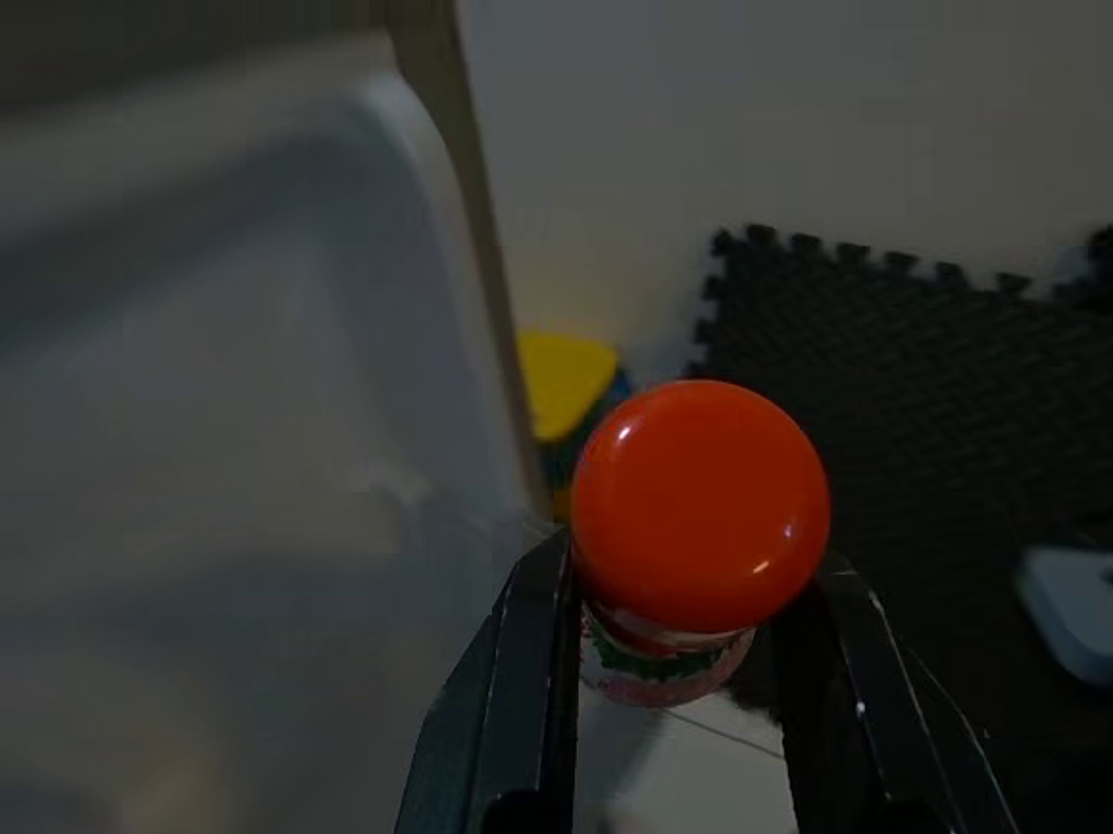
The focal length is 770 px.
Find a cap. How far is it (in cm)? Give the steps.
Position in the image: (702, 504)
Edge pixels: (569, 507), (829, 507)
Apparent span = 829 - 569 = 260 px
Actual span ≈ 2.8 cm
Depth = focal length * actual span / apparent span = 770 * 2.8 / 260 = 8.3 cm
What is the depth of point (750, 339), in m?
0.922
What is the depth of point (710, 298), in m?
0.953
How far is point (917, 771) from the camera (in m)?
0.068
